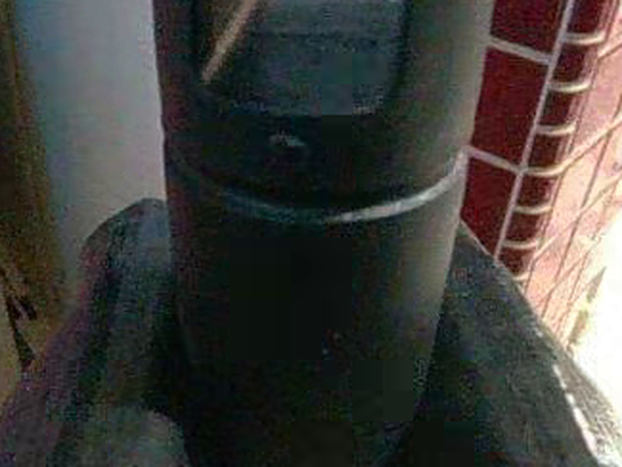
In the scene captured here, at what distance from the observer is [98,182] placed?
1.780 ft

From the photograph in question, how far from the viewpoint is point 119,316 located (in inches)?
2.60

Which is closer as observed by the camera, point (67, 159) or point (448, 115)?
point (448, 115)

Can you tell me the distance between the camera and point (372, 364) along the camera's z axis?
6.1 centimetres

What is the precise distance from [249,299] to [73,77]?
1.574 ft

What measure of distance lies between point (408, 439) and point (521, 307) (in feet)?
0.05

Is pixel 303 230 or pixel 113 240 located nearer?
pixel 303 230

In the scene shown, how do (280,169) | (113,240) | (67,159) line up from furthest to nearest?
(67,159) → (113,240) → (280,169)

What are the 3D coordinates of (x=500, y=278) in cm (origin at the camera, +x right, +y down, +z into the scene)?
(1.7, 0.4, 7.2)

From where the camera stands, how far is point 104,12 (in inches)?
17.46

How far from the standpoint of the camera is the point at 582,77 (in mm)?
274

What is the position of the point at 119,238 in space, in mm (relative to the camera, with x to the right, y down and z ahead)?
(-19, 0, 77)

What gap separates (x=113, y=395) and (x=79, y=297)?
0.049 feet

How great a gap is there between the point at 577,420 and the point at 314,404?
20mm

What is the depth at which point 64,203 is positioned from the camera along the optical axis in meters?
0.59

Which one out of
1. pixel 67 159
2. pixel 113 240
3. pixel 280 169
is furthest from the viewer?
pixel 67 159

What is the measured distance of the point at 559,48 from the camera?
27.2 cm

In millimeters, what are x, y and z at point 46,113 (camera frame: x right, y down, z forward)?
(-192, -87, 546)

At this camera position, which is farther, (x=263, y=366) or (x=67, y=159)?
(x=67, y=159)

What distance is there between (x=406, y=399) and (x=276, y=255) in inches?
0.74

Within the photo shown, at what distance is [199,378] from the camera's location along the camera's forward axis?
0.211 ft

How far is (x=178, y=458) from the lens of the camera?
0.190 ft

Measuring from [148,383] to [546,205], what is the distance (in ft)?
0.88
